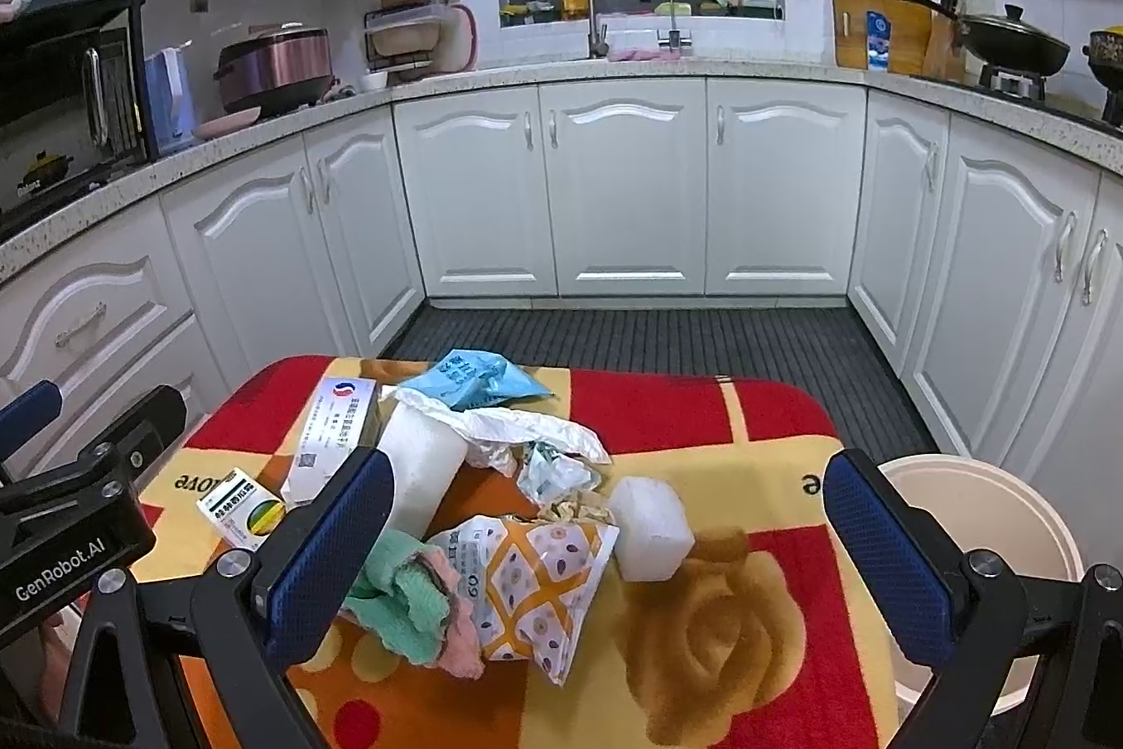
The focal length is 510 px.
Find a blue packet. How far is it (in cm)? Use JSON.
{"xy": [473, 379], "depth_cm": 36.5}
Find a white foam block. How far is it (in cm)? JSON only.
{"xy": [651, 529], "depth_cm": 25.4}
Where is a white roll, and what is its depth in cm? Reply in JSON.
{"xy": [423, 466], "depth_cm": 27.7}
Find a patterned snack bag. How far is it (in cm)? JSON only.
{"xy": [539, 574], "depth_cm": 21.6}
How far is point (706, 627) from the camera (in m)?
0.24
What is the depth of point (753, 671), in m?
0.21
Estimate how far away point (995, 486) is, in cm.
36.2
